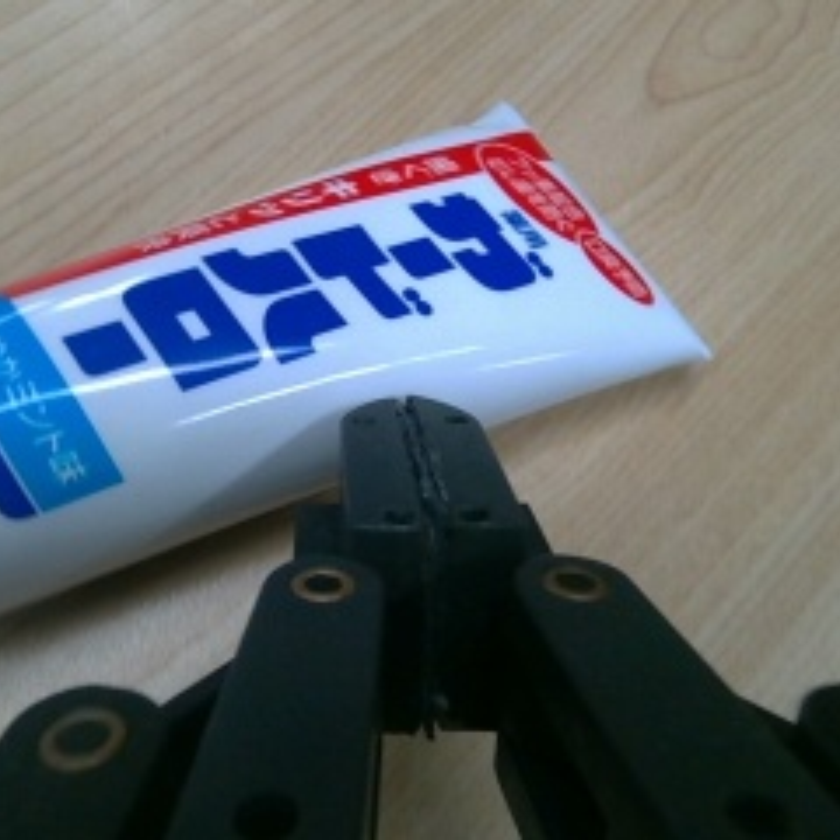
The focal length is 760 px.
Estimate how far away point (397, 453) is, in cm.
8.5
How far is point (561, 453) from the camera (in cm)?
12.8
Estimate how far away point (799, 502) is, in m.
0.13
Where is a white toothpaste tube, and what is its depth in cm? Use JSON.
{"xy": [26, 439], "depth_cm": 9.8}
